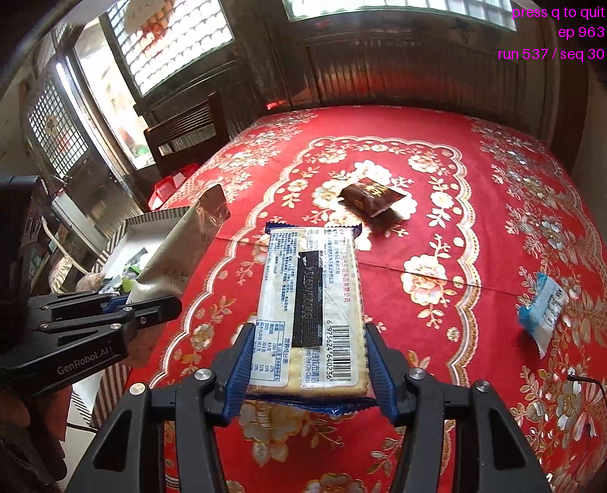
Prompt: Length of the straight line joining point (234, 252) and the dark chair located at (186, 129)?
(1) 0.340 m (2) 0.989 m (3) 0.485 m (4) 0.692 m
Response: 4

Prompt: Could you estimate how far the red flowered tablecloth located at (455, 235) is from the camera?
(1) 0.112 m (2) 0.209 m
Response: 2

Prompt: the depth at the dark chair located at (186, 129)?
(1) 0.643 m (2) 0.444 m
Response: 1

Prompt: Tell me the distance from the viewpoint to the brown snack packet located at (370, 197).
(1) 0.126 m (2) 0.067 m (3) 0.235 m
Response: 3

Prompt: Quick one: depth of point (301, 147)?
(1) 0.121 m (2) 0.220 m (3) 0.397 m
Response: 3

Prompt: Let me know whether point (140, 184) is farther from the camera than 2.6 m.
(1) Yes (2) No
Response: 2

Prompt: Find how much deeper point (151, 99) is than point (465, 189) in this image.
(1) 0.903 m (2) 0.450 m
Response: 2

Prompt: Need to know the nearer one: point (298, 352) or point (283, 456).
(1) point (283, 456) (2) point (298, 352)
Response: 2

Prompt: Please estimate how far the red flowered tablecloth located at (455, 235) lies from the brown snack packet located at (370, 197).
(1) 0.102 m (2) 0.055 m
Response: 1

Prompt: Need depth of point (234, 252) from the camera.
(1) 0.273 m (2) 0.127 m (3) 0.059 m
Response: 1

